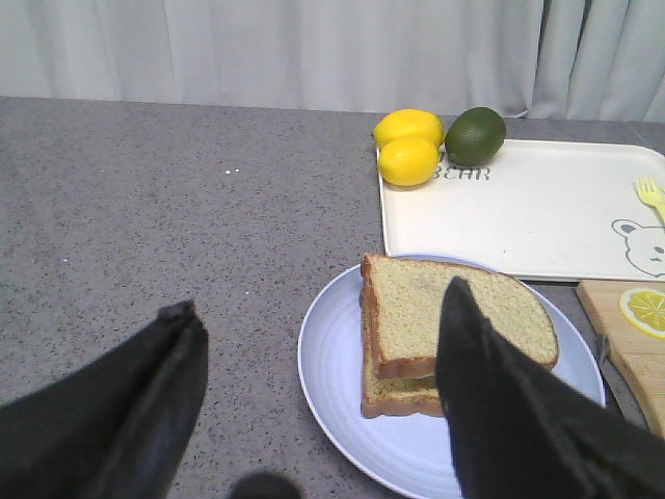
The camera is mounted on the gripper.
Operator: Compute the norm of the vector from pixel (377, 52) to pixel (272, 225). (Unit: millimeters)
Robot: Straight line: 319 millimeters.
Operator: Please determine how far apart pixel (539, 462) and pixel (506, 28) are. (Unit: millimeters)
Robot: I get 715 millimeters.
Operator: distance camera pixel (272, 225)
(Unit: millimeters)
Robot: The camera is 550 millimeters from pixel (272, 225).
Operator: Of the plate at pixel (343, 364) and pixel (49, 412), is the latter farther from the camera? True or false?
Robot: False
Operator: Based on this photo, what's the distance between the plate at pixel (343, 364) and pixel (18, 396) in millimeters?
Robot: Around 243 millimeters, point to point.
